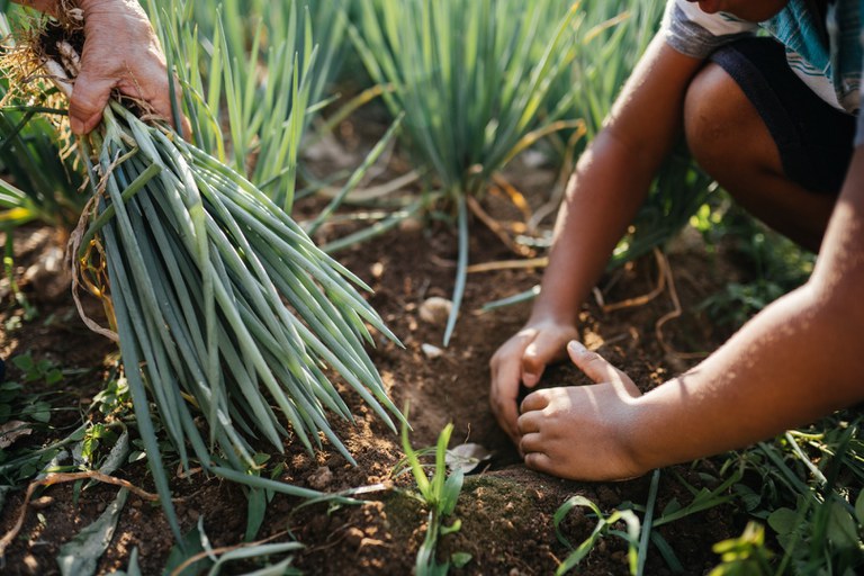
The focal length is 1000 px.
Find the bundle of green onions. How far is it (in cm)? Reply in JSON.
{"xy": [215, 303], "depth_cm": 73.9}
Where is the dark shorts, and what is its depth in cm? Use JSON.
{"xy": [792, 114], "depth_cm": 81.8}
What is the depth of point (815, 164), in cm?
82.8
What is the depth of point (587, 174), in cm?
91.3
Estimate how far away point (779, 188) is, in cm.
87.5
